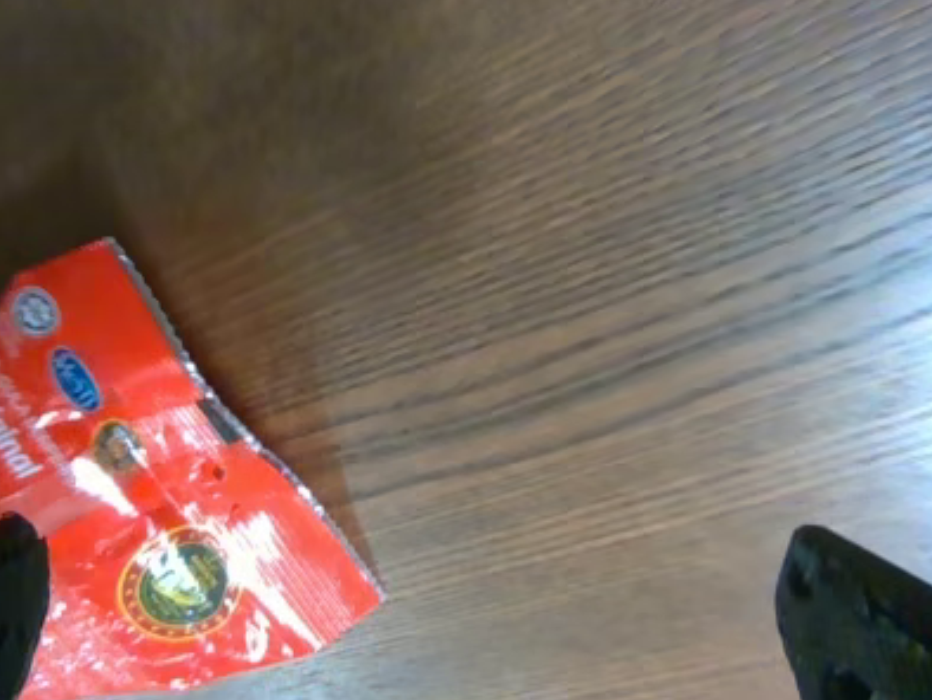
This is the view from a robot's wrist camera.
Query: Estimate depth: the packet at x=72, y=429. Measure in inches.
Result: I'd say 6.4 inches.
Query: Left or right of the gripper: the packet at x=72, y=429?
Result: It's left for the packet at x=72, y=429.
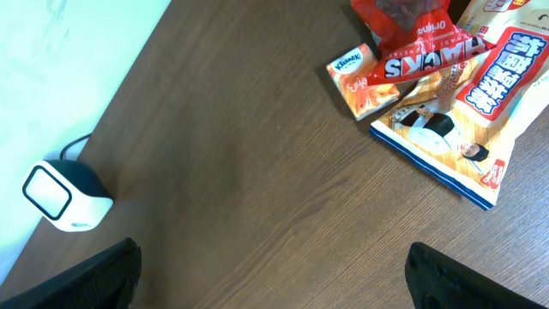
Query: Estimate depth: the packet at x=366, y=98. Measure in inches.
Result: I'd say 12.3 inches.
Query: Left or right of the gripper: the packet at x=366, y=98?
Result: It's right for the packet at x=366, y=98.
